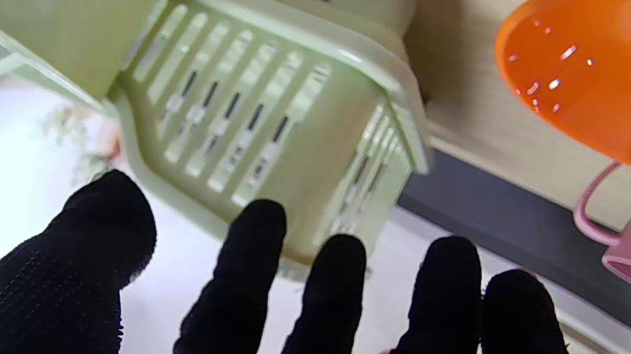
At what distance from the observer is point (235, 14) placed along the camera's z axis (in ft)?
0.957

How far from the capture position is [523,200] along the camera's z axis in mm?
590

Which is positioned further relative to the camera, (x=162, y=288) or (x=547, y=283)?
(x=162, y=288)

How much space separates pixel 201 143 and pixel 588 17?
206 mm

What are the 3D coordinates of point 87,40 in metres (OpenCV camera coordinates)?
(-0.145, -0.087, 0.267)

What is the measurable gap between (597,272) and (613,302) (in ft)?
0.129

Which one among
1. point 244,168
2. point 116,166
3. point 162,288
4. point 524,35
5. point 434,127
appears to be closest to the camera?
point 524,35

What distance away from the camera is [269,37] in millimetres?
282

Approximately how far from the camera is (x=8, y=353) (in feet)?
0.172

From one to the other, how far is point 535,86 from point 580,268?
0.433 metres

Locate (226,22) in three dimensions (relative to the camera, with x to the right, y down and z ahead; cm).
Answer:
(-6.0, -10.3, 29.4)

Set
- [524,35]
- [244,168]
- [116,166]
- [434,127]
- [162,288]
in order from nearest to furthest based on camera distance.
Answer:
1. [524,35]
2. [244,168]
3. [434,127]
4. [162,288]
5. [116,166]

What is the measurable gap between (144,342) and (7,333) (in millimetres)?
783

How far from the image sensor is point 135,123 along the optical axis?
282mm

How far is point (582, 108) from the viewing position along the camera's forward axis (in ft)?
0.744

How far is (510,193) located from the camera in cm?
59.9

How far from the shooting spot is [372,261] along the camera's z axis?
654 millimetres

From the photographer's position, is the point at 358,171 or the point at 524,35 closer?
the point at 524,35

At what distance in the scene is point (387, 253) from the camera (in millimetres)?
653

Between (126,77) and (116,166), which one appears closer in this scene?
(126,77)

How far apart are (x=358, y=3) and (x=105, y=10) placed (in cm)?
16.1

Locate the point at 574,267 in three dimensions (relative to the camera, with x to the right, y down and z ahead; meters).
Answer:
(0.321, 0.114, 0.558)

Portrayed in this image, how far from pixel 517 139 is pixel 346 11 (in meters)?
0.244
